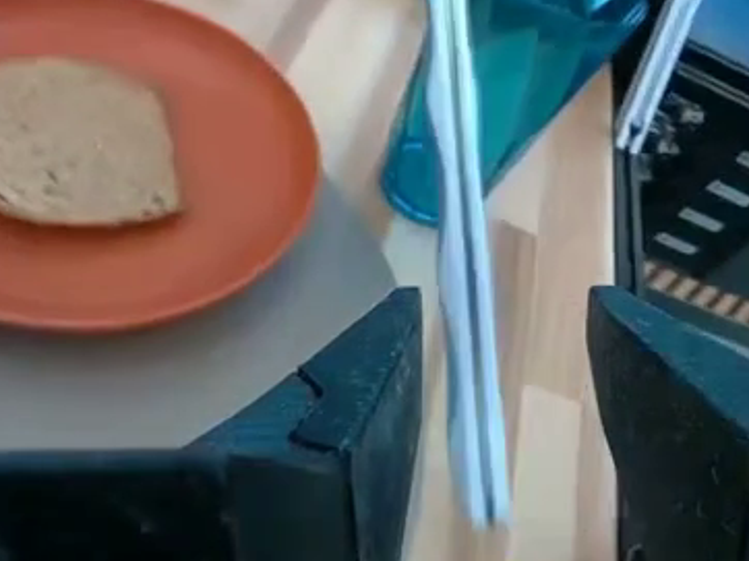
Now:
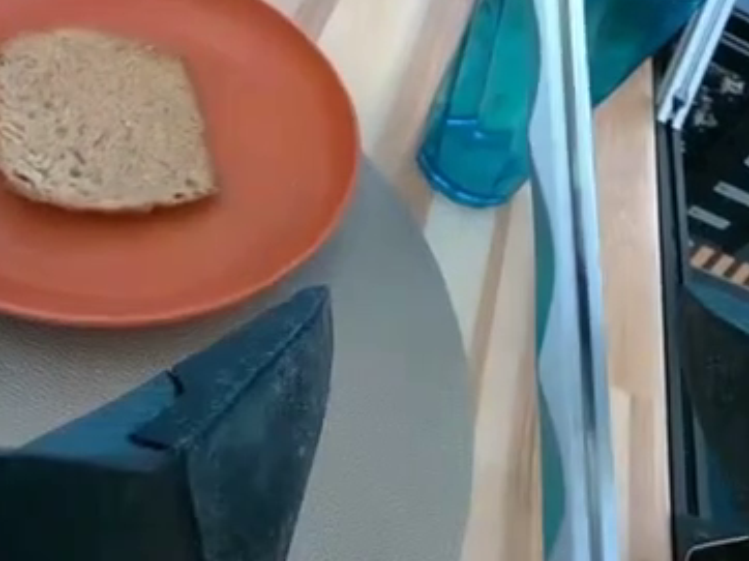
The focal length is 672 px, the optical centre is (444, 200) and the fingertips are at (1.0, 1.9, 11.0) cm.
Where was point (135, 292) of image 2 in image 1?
[104, 300]
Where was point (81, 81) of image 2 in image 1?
[58, 108]
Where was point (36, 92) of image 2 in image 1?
[14, 117]
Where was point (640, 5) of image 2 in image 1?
[573, 32]
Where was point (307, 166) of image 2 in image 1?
[268, 185]
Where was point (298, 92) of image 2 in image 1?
[263, 117]
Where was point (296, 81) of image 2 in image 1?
[261, 107]
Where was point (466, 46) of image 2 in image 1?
[418, 74]
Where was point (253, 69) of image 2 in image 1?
[221, 96]
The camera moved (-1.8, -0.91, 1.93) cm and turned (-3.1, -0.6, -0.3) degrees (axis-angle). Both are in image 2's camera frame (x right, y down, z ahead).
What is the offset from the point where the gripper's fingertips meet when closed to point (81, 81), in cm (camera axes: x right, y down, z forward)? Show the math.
In image 1: (58, 108)
Lens distortion: small
Corrected for the turn = (58, 108) rotated by (3.1, 0.6, 0.3) degrees = (64, 69)
Disparity in x = 64 - 81 = -17 px
Pixels from centre = 64 - 444 = -380 px
Depth = (focal length * move right - pixels from centre * move ahead) / disparity = (672 * (-1.8) - (-380) * 1.93) / (-17) = (-1209.6 - (-733.4)) / (-17) = -476.2 / (-17) = 28.0 cm
Right of the camera = (x - centre x) * depth / focal length = (81 - 444) * 28.0 / 672 = -15.1 cm
Down from the camera = (y - centre y) * depth / focal length = (81 - 200) * 28.0 / 672 = -5.0 cm
From the fingertips = (right, down, depth) - fingertips = (-15.1, -5.0, 28.0) - (1.0, 1.9, 11.0) = (-16.1, -6.9, 17.0) cm
Between the fingers? no
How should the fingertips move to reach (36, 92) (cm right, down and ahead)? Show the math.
In image 1: (14, 117)
Lens distortion: small, but the parallax is too slight for a reliable depth
Depth ~ 27.6 cm
Right of the camera ~ -17.0 cm
Down from the camera ~ -4.5 cm
From the fingertips = (right, down, depth) - fingertips = (-17.0, -4.5, 27.6) - (1.0, 1.9, 11.0) = (-18.0, -6.4, 16.6) cm
Between the fingers? no
